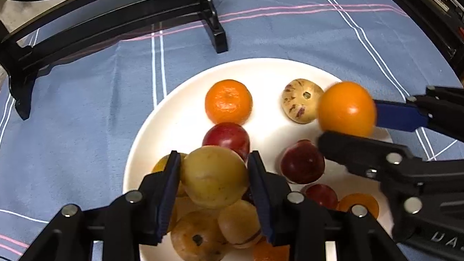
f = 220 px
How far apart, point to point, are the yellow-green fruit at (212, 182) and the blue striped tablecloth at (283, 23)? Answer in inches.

10.9 in

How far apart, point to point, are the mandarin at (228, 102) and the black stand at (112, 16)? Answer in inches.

8.7 in

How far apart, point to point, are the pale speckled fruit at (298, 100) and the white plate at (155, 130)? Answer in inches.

5.4 in

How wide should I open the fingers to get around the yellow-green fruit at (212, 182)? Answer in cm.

3.3 cm

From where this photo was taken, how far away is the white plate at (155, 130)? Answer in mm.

200 mm

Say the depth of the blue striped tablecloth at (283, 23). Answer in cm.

30.3 cm

